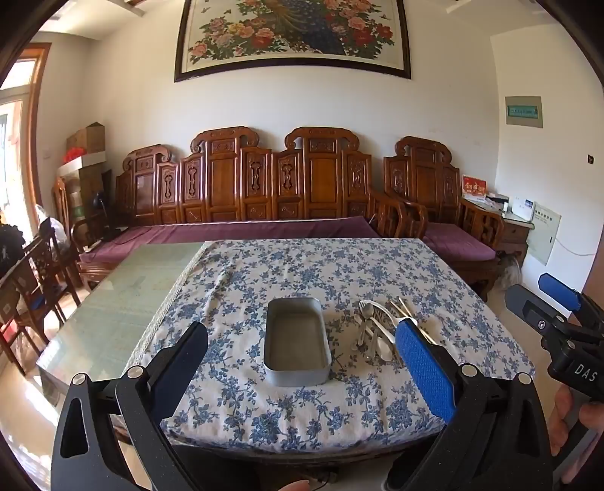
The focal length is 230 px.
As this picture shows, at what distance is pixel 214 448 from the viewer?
0.898 ft

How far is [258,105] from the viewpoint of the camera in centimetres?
138.5

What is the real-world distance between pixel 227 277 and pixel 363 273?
44.3 cm

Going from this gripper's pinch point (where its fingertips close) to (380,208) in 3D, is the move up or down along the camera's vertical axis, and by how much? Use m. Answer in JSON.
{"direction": "up", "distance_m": 0.334}

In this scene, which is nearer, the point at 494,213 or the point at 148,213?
the point at 494,213

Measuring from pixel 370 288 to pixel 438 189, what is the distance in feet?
4.57

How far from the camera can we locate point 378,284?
686mm

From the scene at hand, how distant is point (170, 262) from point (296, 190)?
3.323 ft

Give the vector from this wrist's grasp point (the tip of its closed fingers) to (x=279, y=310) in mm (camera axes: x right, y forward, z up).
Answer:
(-54, 425, -96)

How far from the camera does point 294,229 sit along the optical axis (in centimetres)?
142.0

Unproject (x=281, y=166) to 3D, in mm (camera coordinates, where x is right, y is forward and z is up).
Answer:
(-143, 1524, 629)

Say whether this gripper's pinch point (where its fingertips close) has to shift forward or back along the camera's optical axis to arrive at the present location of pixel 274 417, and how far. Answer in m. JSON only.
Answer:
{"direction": "forward", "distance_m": 0.196}

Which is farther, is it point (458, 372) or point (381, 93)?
point (381, 93)

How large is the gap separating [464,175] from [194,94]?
2.27m

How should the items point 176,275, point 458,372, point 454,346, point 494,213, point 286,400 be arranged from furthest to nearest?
1. point 494,213
2. point 176,275
3. point 454,346
4. point 286,400
5. point 458,372

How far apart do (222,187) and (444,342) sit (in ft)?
5.18

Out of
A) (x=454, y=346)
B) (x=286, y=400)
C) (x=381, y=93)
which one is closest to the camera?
(x=286, y=400)

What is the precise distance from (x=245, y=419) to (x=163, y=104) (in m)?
2.04

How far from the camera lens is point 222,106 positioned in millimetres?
1370

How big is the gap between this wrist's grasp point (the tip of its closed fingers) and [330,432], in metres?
0.31

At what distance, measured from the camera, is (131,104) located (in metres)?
1.25

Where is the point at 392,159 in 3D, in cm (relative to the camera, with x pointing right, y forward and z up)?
(66.8, 151.8, 71.6)

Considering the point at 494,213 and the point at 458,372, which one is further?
the point at 494,213

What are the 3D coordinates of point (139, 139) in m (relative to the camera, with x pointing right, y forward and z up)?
(-1.349, 1.406, 0.977)

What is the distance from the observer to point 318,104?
139.4 centimetres

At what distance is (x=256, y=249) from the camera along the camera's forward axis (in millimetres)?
911

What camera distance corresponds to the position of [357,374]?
40.9cm
